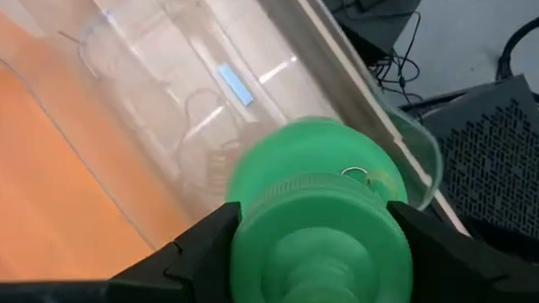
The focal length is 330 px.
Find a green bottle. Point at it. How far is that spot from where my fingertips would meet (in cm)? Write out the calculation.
Where the fingertips would meet: pixel (311, 213), depth: about 10.9 cm
Green bottle: pixel (321, 279), depth: about 7.1 cm
Ahead = object depth - fingertip depth = 7.1 - 10.9 = -3.8 cm
Right of the fingertips: about -0.2 cm
Down from the fingertips: about 0.8 cm
Total distance = sqrt(ahead^2 + right^2 + down^2) = sqrt((-3.8)^2 + (-0.2)^2 + 0.8^2) = 3.9 cm
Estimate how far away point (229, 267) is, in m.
0.085
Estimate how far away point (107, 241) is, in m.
0.261
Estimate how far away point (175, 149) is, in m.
0.258
